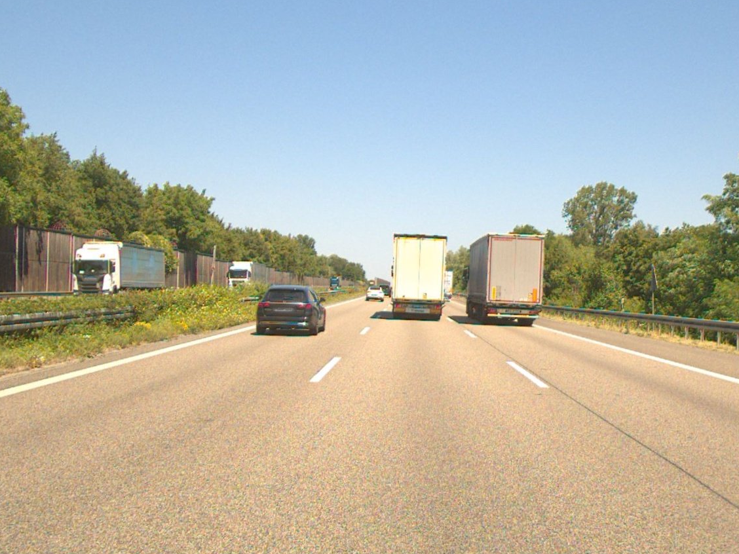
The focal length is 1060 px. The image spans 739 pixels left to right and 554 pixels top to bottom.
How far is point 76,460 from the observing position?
9.43m

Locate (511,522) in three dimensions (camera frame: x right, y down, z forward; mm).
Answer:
(941, 1542, 6913)

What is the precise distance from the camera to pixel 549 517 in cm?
711

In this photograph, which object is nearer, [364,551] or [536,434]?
[364,551]

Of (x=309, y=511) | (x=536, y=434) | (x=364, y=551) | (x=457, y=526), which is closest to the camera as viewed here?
(x=364, y=551)

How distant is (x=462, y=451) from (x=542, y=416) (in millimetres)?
3169

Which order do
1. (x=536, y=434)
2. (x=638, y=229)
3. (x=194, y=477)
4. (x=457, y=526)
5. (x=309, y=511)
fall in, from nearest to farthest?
(x=457, y=526), (x=309, y=511), (x=194, y=477), (x=536, y=434), (x=638, y=229)

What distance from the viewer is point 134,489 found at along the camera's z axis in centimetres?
814

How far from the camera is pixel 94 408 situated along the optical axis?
13.4 metres

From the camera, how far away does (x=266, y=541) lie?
21.2 ft

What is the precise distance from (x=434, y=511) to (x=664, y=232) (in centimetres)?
5886

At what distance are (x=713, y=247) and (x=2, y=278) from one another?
48.4 m

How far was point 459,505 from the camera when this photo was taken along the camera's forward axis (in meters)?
7.51

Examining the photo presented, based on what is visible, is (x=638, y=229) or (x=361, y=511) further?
(x=638, y=229)

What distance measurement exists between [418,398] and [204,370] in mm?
5865

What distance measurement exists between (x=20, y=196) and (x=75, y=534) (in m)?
77.9

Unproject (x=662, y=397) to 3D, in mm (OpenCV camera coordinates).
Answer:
(4351, 1709, 15441)

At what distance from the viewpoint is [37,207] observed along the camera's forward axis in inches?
3120

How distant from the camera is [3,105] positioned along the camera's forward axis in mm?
71364

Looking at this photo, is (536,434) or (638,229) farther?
(638,229)

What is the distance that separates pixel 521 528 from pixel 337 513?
127 cm

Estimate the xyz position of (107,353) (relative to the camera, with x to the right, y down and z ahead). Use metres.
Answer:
(-5.67, 1.59, 23.32)

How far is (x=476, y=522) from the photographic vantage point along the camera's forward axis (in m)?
6.96
